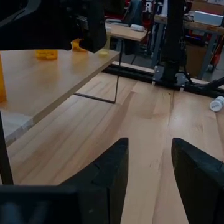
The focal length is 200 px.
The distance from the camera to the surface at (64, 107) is 21.3 in.
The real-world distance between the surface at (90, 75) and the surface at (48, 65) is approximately 3.0 in.
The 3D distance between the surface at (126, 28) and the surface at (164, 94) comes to 88.5 in.
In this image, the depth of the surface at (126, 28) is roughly 105.4 in.
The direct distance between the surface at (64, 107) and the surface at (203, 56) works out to 96.1 in.
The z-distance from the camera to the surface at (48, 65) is 14.4 in.
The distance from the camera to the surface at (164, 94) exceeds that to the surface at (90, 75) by 13.2 in.
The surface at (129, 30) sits 98.3 in from the camera.
